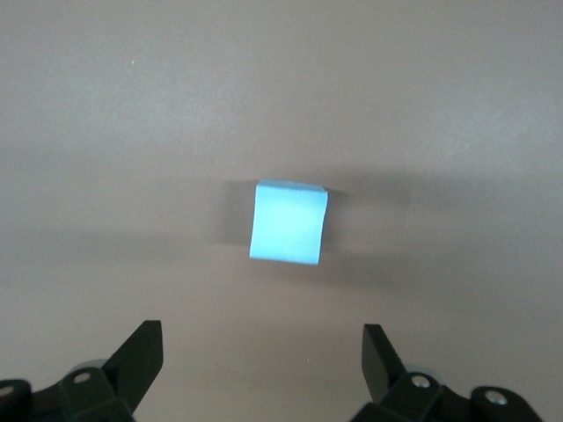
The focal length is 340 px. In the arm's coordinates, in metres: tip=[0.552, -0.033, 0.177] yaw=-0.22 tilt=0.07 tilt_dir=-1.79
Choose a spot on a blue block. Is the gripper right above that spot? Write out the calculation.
Blue block: pixel (290, 208)
Going straight down, the gripper lands at: (274, 248)
Error right in the image ≈ 0.016 m
Error up in the image ≈ 0.048 m
Image right, in the arm's axes = (cos(yaw), sin(yaw)) = (cos(-0.22), sin(-0.22)) = (0.976, -0.218)
Image up, in the arm's axes = (-sin(yaw), cos(yaw)) = (0.218, 0.976)
Move = error right × image right + error up × image up = 0.016 × (0.976, -0.218) + 0.048 × (0.218, 0.976) = (0.026, 0.043) m
New position = tip + move = (0.552, -0.033) + (0.026, 0.043) = (0.578, 0.010) m
Distance to move = √(0.026² + 0.043²) = 0.050 m
Lined up (within 0.02 m)? 0.050 ≥ 0.02, so no
